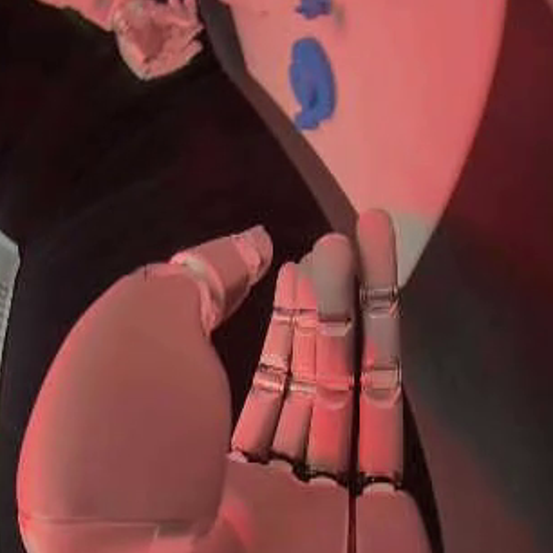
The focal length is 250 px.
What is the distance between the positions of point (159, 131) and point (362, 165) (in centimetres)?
109.8

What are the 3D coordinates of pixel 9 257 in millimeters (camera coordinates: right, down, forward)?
(-1616, -172, 917)

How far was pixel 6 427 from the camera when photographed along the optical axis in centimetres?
61.7

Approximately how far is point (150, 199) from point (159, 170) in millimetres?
122

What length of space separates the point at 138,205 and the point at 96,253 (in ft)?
0.823

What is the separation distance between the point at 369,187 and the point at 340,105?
0.199 ft

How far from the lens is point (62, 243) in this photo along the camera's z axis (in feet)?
3.024

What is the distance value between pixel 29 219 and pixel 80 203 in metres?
0.499

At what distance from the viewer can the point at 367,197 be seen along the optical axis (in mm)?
222

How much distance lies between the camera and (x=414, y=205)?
156 mm

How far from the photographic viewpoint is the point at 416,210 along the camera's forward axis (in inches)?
6.14

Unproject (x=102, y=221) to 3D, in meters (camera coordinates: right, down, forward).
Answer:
(-0.761, -0.225, 0.903)

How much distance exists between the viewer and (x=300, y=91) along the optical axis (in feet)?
0.693

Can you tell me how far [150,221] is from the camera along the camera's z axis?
838 millimetres

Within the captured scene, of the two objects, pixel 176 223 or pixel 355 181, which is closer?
pixel 355 181

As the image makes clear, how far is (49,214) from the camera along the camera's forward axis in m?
1.038

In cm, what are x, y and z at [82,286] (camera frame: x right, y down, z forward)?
(-80.2, 0.9, 80.7)

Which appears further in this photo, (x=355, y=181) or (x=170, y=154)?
(x=170, y=154)

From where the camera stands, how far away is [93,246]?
0.866m

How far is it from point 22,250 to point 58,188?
1.523ft

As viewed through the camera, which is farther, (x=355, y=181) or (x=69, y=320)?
(x=69, y=320)
